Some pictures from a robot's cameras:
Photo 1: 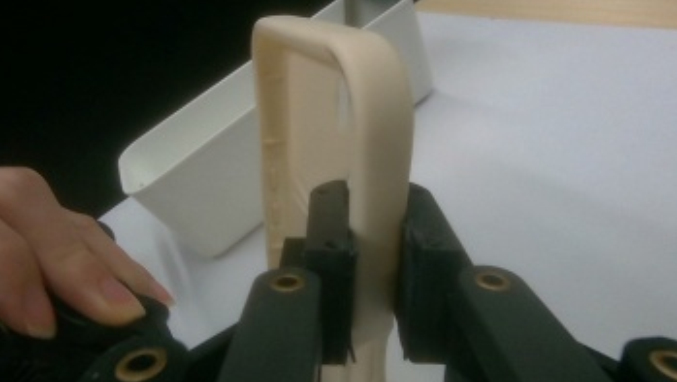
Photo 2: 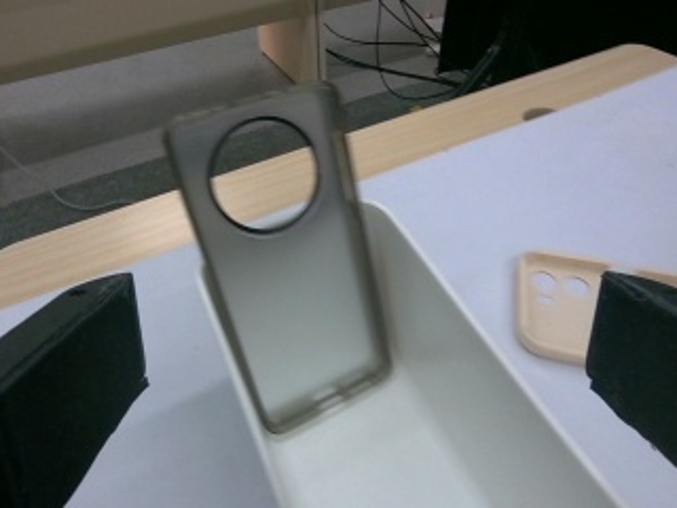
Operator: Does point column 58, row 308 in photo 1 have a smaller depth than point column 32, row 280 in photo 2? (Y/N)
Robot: Y
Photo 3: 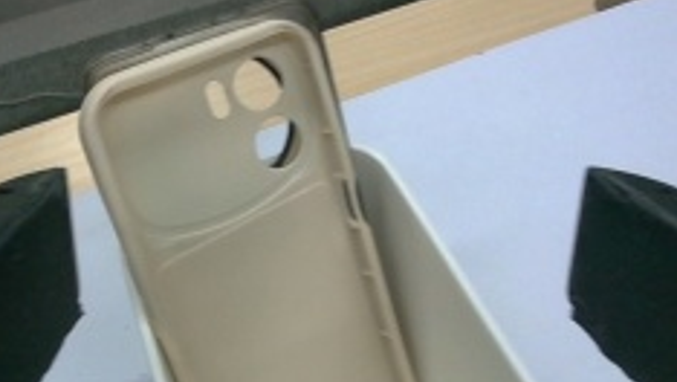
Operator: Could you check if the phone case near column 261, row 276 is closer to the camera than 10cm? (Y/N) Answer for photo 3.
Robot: N
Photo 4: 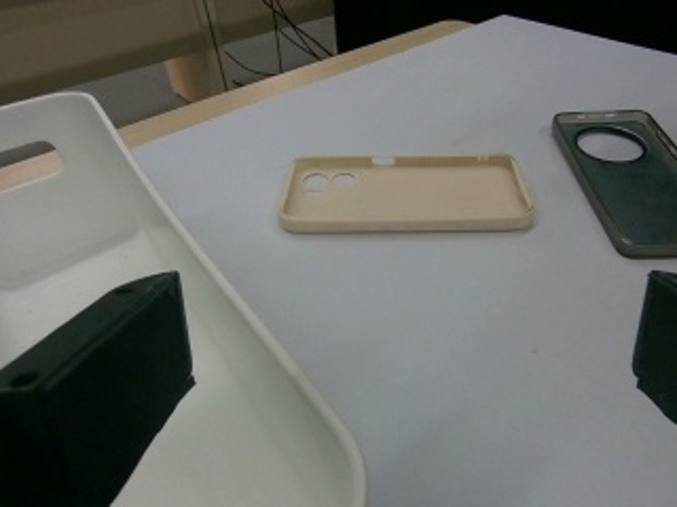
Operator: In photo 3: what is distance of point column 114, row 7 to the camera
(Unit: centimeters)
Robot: 167.8cm
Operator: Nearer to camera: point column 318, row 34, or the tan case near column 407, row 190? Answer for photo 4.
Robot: the tan case near column 407, row 190
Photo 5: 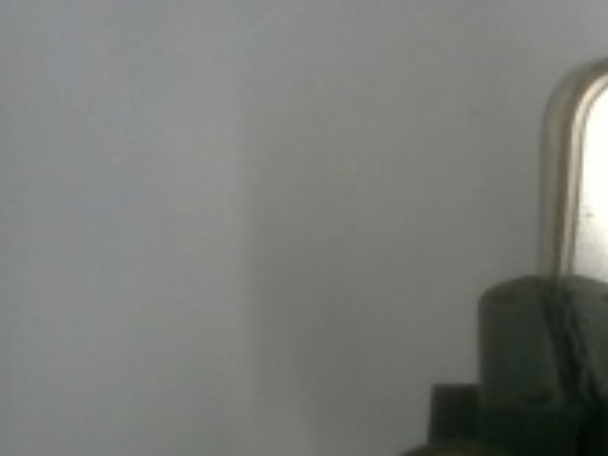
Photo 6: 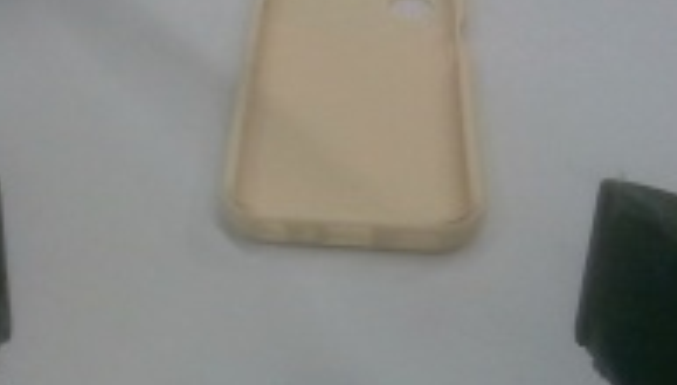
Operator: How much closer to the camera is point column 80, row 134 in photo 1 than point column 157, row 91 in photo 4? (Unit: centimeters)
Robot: 165.7cm
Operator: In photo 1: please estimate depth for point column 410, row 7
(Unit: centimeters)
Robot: 33.7cm
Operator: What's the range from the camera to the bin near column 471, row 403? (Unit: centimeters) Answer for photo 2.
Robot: 20.3cm
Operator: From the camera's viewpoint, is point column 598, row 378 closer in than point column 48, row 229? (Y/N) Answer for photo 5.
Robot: Y
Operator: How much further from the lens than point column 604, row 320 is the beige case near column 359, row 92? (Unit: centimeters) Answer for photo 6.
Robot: 18.7cm
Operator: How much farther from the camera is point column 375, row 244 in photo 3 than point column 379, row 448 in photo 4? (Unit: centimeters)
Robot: 5.5cm
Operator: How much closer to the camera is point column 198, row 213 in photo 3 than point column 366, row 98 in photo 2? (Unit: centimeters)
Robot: 161.1cm
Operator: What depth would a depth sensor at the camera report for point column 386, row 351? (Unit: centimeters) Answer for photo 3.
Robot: 24.8cm
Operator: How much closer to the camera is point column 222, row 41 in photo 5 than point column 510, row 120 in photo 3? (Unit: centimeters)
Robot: 17.5cm
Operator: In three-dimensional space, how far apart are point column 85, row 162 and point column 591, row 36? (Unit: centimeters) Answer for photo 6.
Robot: 19.9cm
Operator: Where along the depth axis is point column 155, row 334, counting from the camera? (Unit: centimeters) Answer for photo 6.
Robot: 21.6cm
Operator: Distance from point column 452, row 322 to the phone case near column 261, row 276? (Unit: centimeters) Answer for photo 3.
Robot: 6.4cm
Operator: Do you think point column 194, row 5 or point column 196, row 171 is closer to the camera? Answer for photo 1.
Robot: point column 196, row 171
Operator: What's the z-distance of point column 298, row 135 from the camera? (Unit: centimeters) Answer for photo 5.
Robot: 19.9cm
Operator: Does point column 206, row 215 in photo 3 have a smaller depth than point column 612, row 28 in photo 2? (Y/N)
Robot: Y
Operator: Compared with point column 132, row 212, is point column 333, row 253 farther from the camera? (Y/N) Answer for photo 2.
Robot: N
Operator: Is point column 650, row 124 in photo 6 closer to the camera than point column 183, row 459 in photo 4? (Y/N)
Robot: N
